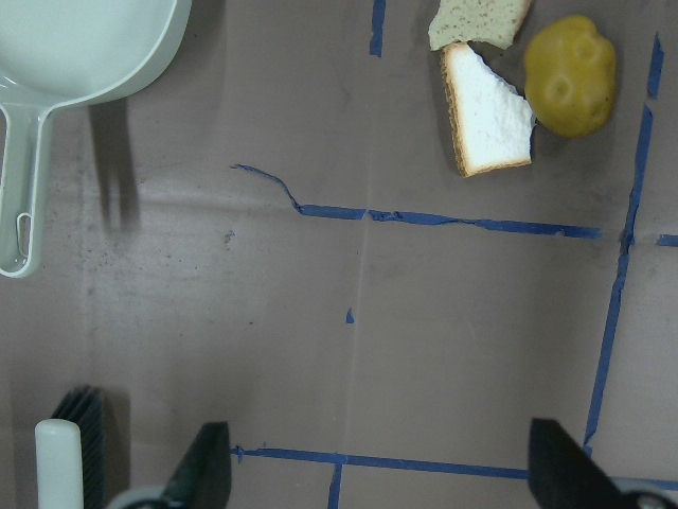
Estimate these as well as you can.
**Right or left: which way to slide the gripper toward the pale green dustpan? Tell me briefly.**
The pale green dustpan? left.

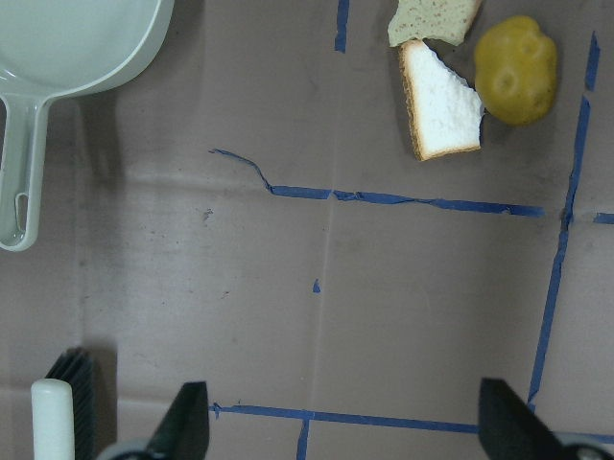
**Right or left: which way to slide the gripper toward the brush handle at (52, 395)? Tell me briefly.**
The brush handle at (52, 395)? left.

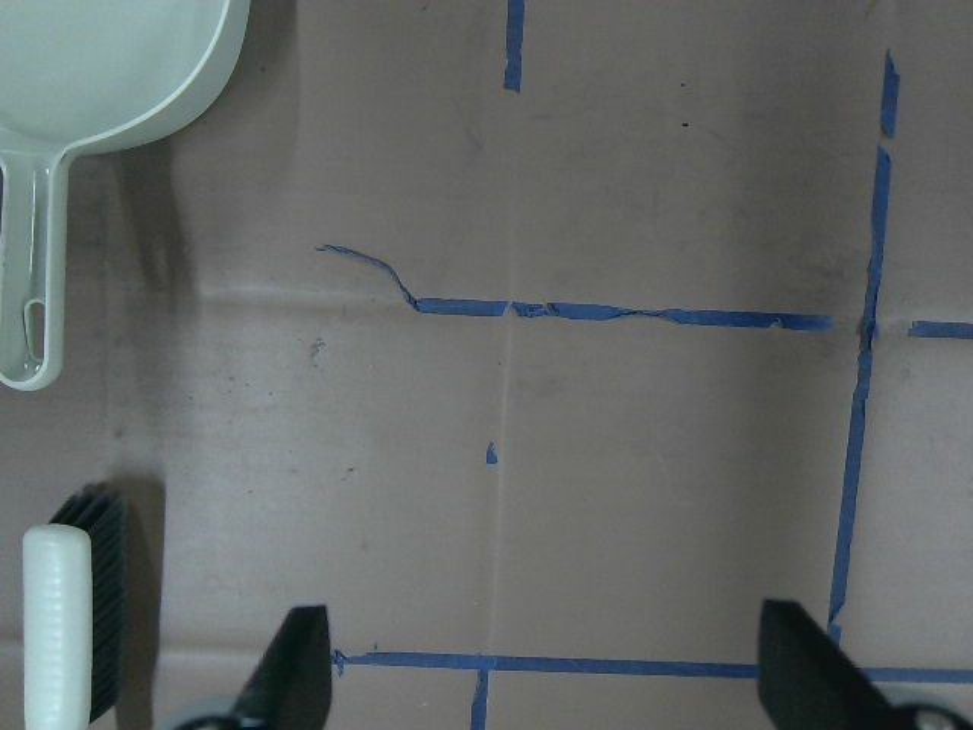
**Right or left: which way to slide the gripper toward the brush handle at (58, 634)? Tell me briefly.**
The brush handle at (58, 634)? left.

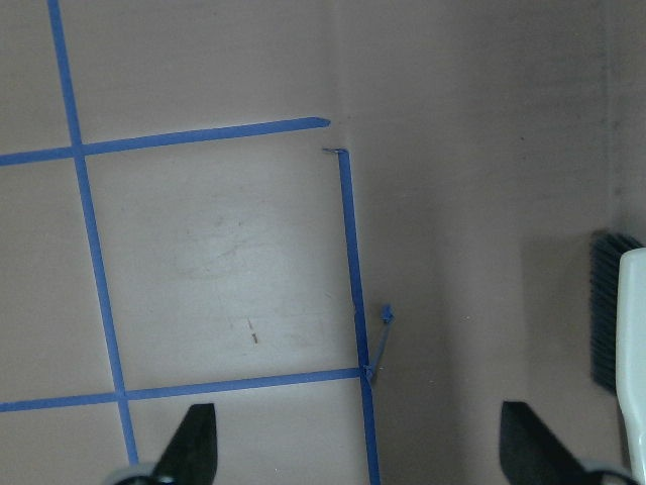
**Right or left: which way to slide the gripper toward the brush handle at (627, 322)? Tell me briefly.**
The brush handle? right.

